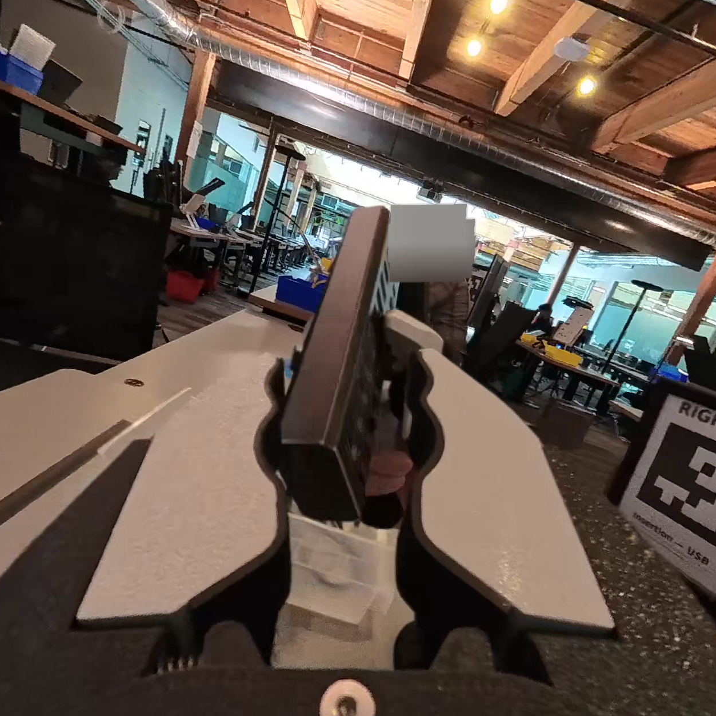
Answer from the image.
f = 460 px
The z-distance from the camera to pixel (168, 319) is 3949 mm.
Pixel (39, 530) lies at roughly 416 mm from the camera.
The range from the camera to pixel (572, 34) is 3675 mm.
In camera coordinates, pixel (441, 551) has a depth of 69 mm.
